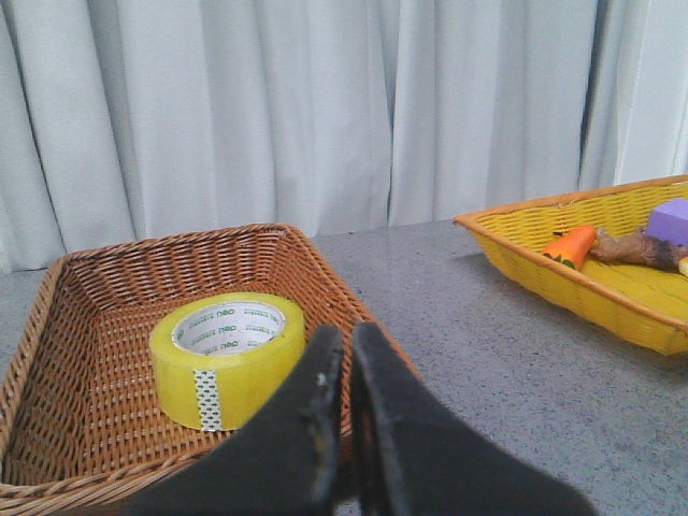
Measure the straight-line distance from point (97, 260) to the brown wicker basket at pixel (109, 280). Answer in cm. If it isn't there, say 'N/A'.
2.2
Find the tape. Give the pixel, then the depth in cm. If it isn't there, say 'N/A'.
(228, 360), 34.7 cm
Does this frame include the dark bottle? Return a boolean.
False
